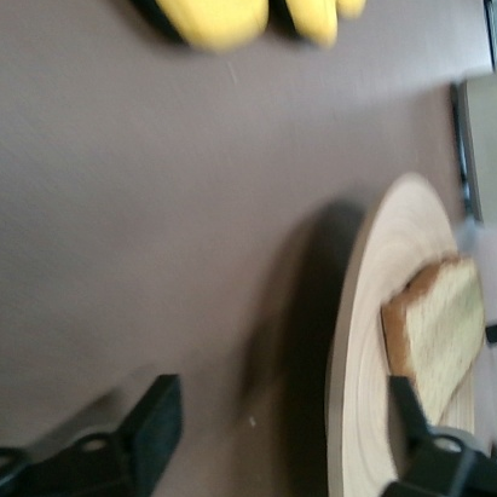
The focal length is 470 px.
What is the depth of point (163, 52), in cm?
18.2
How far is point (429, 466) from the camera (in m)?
0.104
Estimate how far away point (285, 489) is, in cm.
23.2
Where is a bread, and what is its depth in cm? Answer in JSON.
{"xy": [432, 321], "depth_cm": 35.2}
